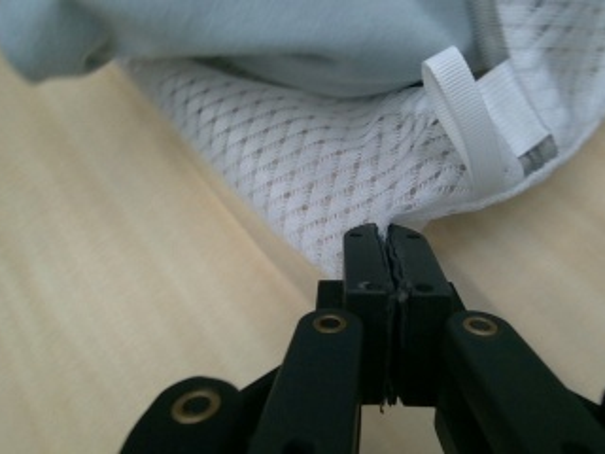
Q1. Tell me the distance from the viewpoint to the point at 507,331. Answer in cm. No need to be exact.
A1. 6 cm

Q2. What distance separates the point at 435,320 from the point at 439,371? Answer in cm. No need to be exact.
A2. 1 cm

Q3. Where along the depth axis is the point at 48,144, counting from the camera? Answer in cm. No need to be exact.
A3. 16 cm

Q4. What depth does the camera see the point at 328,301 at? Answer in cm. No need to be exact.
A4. 8 cm

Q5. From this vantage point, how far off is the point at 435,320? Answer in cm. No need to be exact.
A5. 7 cm

